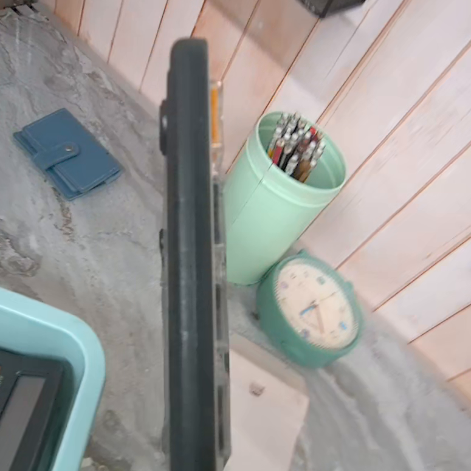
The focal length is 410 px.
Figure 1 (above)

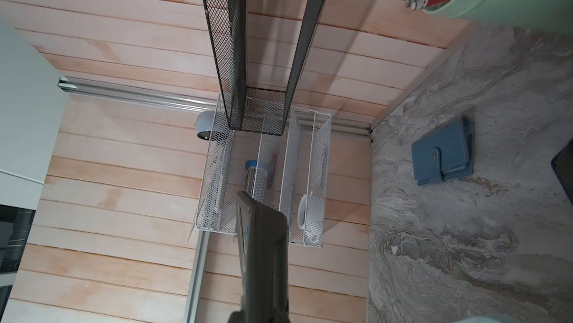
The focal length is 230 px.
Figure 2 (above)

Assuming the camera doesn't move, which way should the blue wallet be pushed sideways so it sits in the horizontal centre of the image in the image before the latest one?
right
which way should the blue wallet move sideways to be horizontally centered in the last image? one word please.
left
